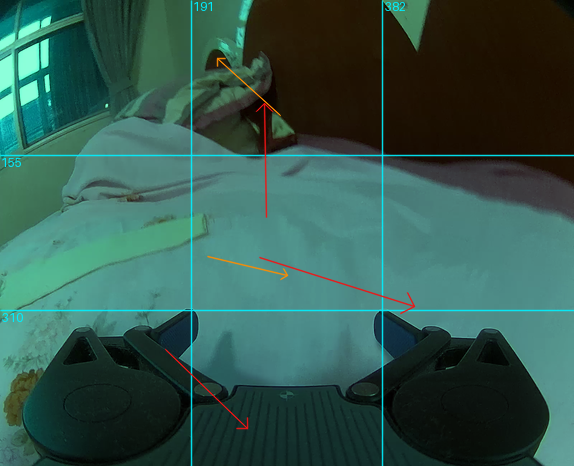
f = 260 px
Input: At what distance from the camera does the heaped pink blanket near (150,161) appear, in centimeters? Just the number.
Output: 51.9
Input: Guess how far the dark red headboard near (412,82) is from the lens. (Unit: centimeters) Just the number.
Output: 39.8
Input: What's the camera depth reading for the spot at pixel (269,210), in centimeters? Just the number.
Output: 36.4
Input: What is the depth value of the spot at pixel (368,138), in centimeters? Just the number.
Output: 54.5
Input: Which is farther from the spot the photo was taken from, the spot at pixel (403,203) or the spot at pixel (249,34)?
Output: spot at pixel (249,34)
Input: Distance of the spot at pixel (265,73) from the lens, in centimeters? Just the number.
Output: 66.1
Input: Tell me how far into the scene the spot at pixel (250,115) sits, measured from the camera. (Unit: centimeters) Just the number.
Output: 70.8
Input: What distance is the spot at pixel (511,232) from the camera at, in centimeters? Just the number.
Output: 20.4
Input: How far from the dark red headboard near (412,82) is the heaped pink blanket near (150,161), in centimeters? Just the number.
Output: 56.9
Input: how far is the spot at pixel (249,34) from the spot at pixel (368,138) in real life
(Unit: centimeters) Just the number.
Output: 55.9
